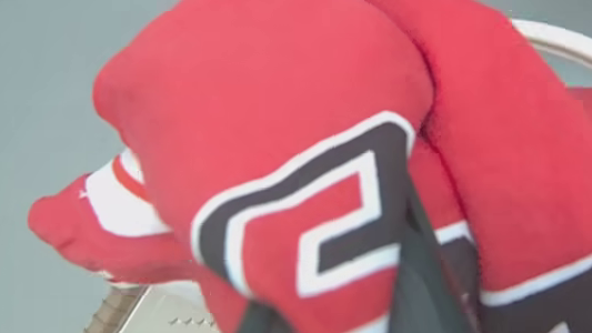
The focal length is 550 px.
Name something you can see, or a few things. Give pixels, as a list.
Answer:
- red fabric clothing [282,82]

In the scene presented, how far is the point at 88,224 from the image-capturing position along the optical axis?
0.498ft

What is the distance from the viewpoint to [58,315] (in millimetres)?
412

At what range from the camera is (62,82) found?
0.458 metres

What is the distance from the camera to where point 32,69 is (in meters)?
0.467
